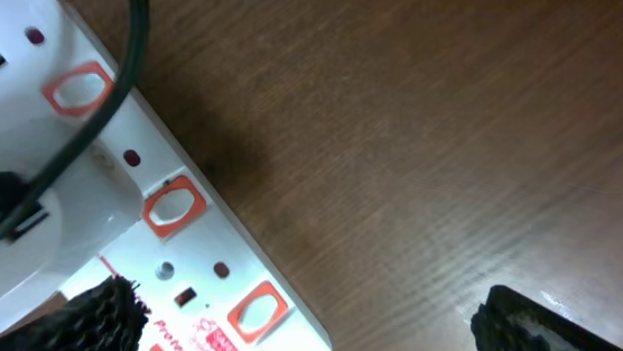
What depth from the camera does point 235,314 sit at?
14.7 centimetres

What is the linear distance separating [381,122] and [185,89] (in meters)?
0.092

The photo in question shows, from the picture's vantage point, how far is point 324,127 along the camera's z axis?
17.2 centimetres

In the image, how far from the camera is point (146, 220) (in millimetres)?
138

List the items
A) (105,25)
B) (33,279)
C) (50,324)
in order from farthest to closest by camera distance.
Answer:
(105,25) > (33,279) > (50,324)

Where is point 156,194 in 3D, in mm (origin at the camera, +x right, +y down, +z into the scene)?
(-60, 7, 140)

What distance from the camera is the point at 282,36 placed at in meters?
0.167

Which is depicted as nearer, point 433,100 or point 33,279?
point 33,279

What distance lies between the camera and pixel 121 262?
5.43 inches

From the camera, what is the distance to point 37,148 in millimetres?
120

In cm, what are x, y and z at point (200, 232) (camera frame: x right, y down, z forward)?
(-4.4, 2.2, 14.4)

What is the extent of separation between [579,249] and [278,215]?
157 millimetres

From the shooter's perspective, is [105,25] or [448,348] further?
[448,348]

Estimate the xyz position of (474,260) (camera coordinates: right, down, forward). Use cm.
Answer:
(8.2, 4.3, 18.3)

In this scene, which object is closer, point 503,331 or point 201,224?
point 503,331

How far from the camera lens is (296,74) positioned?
0.554 feet

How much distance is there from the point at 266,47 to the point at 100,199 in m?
0.099

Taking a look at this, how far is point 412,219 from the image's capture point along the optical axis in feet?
0.585

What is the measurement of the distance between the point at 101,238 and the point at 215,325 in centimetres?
5.8

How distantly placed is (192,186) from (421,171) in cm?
10.7

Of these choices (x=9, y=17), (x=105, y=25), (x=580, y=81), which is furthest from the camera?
(x=580, y=81)

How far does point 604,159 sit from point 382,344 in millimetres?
149

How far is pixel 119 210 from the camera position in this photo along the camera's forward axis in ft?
0.361
